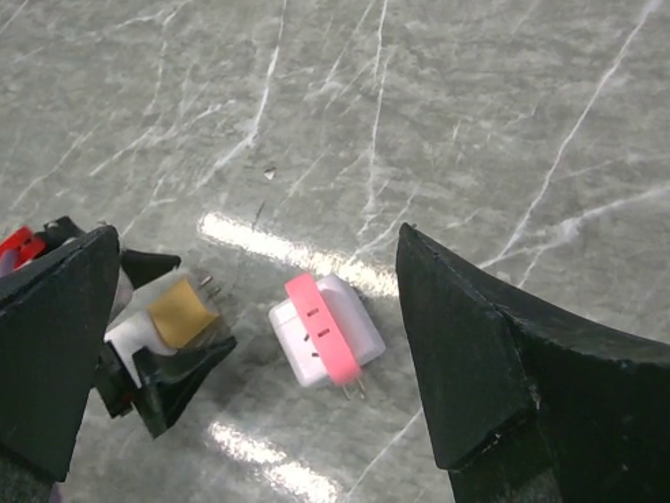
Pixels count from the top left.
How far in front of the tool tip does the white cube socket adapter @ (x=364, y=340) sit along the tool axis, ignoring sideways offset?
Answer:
~2.5 inches
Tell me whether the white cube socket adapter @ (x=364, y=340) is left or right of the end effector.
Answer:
Right
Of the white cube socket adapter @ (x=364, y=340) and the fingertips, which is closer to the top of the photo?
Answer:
The fingertips
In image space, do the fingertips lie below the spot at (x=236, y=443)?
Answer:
No
